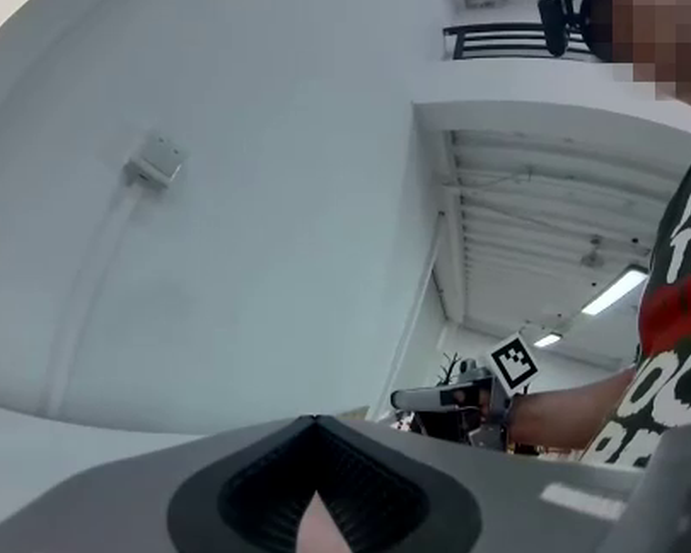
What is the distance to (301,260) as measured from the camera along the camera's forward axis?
80.8 centimetres

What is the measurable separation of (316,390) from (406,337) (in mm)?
1173

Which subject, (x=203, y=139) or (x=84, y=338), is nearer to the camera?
(x=84, y=338)

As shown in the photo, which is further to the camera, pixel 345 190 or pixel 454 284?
pixel 454 284

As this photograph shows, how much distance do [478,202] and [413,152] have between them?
1.201 metres

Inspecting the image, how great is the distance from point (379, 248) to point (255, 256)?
0.777 m

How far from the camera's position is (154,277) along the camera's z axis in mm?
429

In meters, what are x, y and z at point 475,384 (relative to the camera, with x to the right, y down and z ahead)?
(0.173, 0.139, 0.306)

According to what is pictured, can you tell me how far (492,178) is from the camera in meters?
1.929

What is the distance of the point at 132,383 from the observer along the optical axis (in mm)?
401

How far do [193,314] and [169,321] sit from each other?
5.8cm

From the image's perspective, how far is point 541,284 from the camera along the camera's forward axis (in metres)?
3.119

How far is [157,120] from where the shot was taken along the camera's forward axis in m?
0.371

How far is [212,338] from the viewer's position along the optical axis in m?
0.567

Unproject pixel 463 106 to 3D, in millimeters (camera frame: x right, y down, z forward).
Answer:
(648, -920, 1220)

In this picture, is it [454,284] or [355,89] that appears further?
[454,284]

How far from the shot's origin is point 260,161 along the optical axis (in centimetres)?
59.9

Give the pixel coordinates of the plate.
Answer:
[325, 538]
